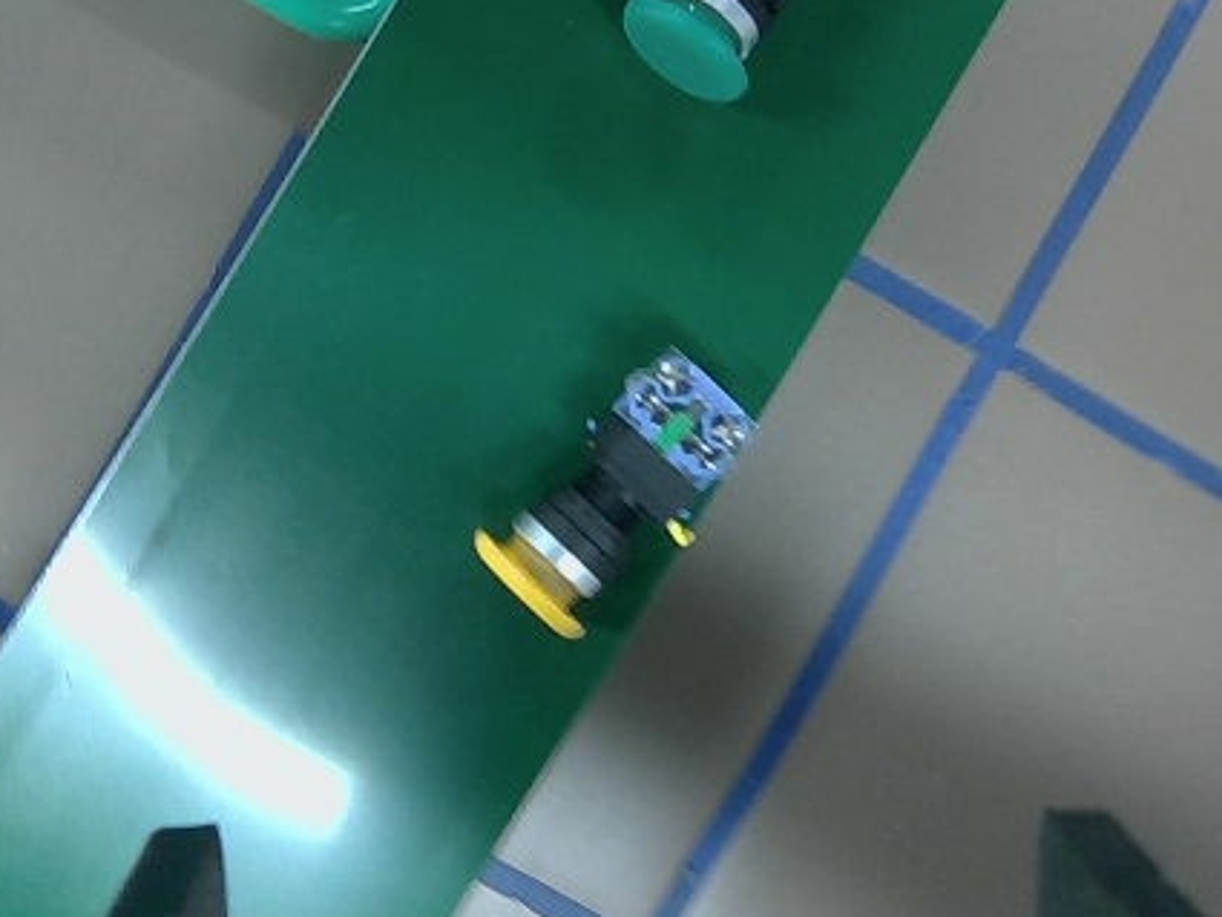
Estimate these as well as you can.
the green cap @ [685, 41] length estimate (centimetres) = 3.8
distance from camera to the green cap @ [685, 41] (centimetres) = 34.8
